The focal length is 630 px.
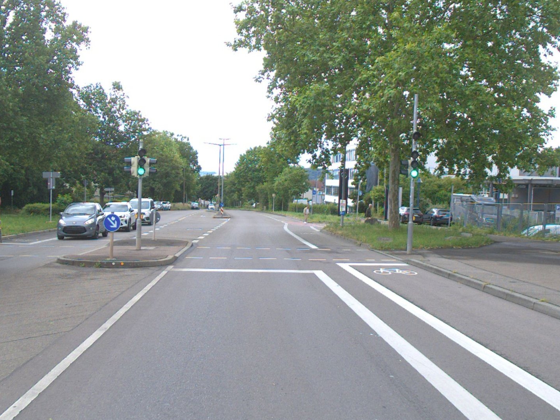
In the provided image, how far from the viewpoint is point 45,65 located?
3910cm

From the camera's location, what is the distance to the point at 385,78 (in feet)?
71.8

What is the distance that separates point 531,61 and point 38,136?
94.7ft

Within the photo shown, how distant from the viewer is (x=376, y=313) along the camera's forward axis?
29.9 ft

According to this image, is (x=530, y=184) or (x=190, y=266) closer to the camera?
(x=190, y=266)

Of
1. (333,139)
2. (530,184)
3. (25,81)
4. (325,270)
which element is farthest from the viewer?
(530,184)

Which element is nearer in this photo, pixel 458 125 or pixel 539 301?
pixel 539 301

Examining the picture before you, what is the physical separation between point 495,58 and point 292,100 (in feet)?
28.4

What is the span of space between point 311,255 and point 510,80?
1250 cm

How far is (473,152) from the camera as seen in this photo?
3062 cm

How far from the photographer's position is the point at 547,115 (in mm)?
26844

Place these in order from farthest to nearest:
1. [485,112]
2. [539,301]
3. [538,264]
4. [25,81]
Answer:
[25,81]
[485,112]
[538,264]
[539,301]

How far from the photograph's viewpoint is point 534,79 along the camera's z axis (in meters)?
26.0

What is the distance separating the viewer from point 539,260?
17.6 metres

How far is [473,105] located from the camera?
22537 mm

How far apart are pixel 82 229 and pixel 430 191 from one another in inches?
1883

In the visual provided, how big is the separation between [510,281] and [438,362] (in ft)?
21.2

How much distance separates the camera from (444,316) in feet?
29.5

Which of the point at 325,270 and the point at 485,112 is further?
the point at 485,112

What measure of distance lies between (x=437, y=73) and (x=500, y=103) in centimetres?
408

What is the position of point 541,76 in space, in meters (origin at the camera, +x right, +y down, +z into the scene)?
(11.25, -5.46, 27.68)

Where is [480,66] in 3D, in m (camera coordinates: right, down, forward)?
(8.62, -5.89, 27.51)

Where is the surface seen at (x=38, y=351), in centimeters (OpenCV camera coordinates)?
(-253, 141, 656)
